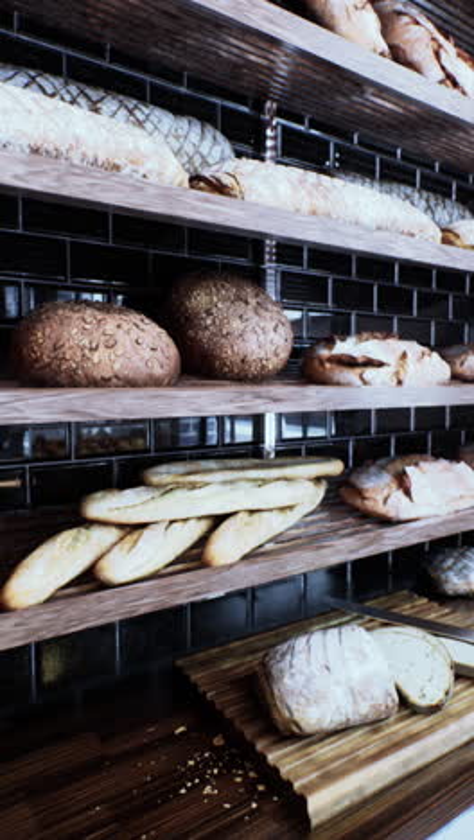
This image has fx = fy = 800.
For the log: distance between the round seeded loaf @ (92, 349) and the long baguette @ (191, 501)? No need to be exact.
About 26 cm

depth from camera for the long baguette @ (191, 501)
No need to be exact.
About 111 cm

From the image, estimate how long the round seeded loaf @ (92, 349) really is. No need to be exact.
About 20 cm

